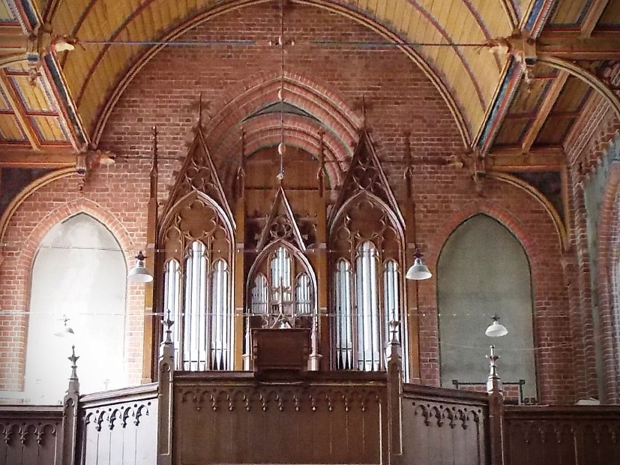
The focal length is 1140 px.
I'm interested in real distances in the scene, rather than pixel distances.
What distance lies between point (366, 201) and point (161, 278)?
140 inches

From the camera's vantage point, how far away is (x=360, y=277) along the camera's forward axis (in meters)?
18.4

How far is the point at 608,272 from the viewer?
17.6 meters

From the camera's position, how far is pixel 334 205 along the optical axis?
1868 cm

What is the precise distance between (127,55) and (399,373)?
9.40 meters

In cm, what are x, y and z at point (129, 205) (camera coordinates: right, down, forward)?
(-296, -45, 1865)

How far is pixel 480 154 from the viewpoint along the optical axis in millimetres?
18812

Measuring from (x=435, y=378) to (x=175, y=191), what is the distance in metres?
5.12

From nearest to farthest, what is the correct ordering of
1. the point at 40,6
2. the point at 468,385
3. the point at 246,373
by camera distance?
1. the point at 246,373
2. the point at 40,6
3. the point at 468,385

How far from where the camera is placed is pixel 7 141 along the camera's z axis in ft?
60.9

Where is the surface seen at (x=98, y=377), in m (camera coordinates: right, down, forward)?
(-3.30, 2.26, 17.75)

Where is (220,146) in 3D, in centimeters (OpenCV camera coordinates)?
(-151, -145, 1934)

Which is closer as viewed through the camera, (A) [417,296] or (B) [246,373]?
(B) [246,373]

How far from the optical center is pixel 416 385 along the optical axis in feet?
39.8

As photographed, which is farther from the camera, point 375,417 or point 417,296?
point 417,296

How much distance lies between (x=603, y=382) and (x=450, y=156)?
176 inches

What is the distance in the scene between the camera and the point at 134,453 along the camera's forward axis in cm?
1187

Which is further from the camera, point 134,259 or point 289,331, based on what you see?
point 134,259

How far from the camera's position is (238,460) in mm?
11624

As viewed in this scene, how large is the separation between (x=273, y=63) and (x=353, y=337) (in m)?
4.98

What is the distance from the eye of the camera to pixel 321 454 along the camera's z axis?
1175cm

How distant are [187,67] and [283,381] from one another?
8962 mm

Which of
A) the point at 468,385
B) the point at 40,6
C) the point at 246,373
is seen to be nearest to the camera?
the point at 246,373
